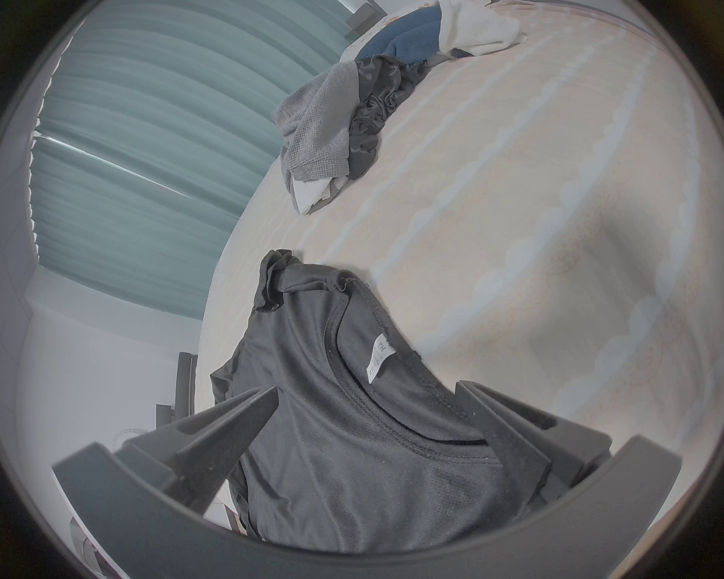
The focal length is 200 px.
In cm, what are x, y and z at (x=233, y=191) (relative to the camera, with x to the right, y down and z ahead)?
(-97.3, -74.8, 122.4)

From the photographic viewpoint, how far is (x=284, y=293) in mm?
253

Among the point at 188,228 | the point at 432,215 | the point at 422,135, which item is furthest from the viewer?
the point at 188,228

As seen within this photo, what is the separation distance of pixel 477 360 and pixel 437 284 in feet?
0.18

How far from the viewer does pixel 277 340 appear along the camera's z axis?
0.24 meters

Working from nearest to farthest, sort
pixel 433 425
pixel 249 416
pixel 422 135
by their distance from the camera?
pixel 249 416 → pixel 433 425 → pixel 422 135

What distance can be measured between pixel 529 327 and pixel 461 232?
7.6 centimetres

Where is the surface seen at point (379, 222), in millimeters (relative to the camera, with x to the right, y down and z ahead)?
(18, -65, 184)

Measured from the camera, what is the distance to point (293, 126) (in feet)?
0.70

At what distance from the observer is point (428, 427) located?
10.2cm

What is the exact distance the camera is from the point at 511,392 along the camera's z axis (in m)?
0.08

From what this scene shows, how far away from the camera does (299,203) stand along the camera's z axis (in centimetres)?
28.0

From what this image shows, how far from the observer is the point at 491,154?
11.9 centimetres

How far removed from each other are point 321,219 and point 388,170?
0.12m

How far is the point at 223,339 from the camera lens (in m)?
0.50

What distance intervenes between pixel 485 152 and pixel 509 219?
2.82 inches

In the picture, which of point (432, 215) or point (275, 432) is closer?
point (432, 215)

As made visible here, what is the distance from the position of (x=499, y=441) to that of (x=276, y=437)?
256 mm

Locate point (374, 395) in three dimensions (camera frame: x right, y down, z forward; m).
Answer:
(0.010, 0.079, 0.135)

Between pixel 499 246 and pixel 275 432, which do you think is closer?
pixel 499 246

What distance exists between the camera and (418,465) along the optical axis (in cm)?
9.6

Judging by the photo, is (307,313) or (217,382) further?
(217,382)

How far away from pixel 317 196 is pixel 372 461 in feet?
0.97
